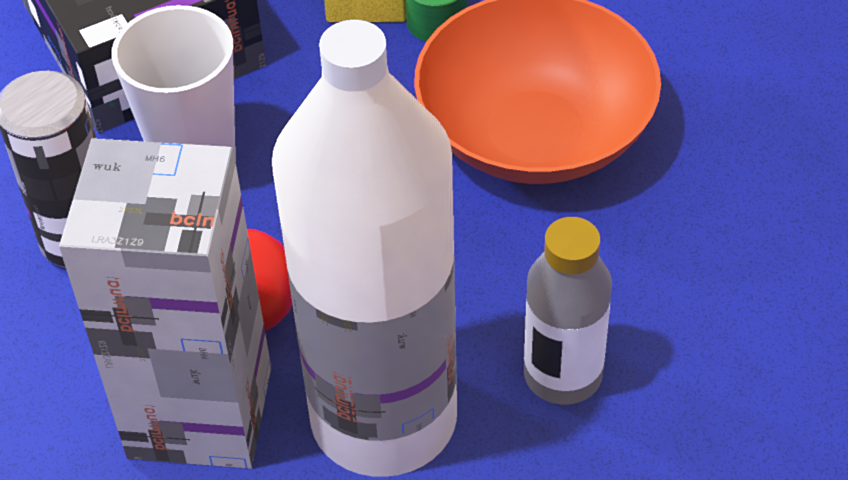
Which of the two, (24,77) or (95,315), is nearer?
(95,315)

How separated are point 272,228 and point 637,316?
0.24 metres

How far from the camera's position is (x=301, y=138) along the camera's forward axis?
0.80 m

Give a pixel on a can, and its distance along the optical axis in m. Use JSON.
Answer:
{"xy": [46, 149], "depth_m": 0.988}

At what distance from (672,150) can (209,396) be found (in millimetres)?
378

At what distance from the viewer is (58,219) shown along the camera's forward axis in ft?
3.41

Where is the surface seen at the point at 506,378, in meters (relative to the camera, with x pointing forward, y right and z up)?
(1.022, 0.050, -0.084)

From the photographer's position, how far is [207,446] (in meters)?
0.97

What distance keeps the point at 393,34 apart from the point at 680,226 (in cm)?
25.9

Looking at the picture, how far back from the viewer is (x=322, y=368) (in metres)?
0.91

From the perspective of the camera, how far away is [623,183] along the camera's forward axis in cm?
111.4

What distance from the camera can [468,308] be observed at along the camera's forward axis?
1055mm

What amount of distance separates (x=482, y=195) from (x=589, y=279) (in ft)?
0.64

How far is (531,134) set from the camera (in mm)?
1138

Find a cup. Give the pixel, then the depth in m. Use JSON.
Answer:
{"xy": [176, 62], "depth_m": 1.094}

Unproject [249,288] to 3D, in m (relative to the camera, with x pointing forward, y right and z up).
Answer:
(0.943, -0.097, -0.027)

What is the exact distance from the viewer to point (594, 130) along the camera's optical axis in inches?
44.77

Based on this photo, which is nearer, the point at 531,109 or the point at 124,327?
the point at 124,327

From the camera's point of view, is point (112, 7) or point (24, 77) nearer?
point (24, 77)
